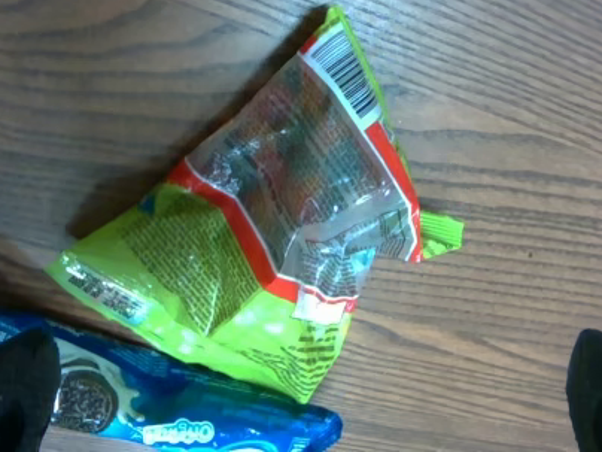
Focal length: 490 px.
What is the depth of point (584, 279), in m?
0.28
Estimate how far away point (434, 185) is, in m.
0.25
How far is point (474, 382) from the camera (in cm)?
29.4
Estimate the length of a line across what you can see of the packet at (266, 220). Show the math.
Real size ≈ 10.9 cm
Opposite edges: (199, 146), (352, 314)
Size in pixels = sqrt((352 - 199)^2 + (314 - 146)^2) = 227 px
